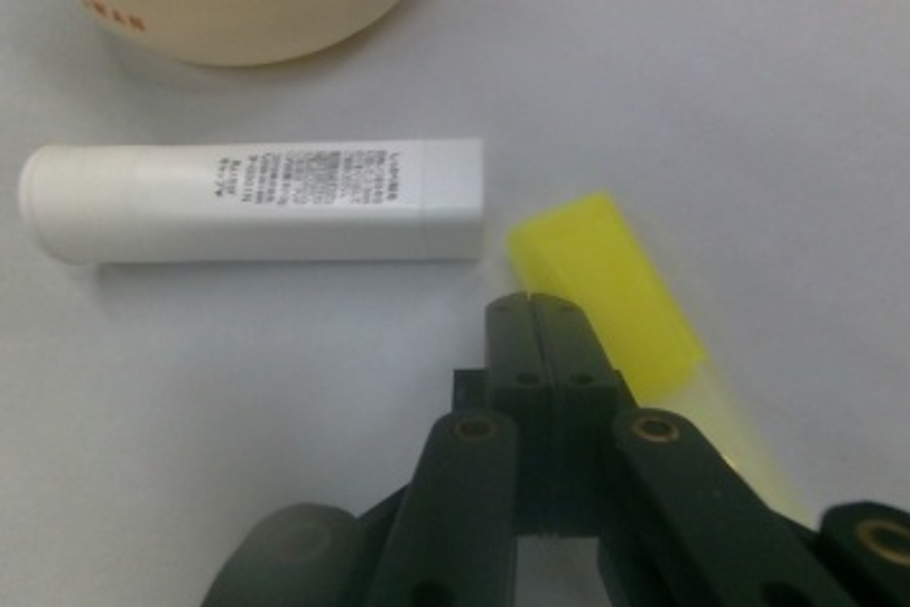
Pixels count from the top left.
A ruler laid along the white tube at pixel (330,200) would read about 86 mm.
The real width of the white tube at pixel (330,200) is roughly 22 mm.
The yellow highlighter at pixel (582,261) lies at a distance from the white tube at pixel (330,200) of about 48 mm.
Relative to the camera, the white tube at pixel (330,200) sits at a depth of 103 mm.
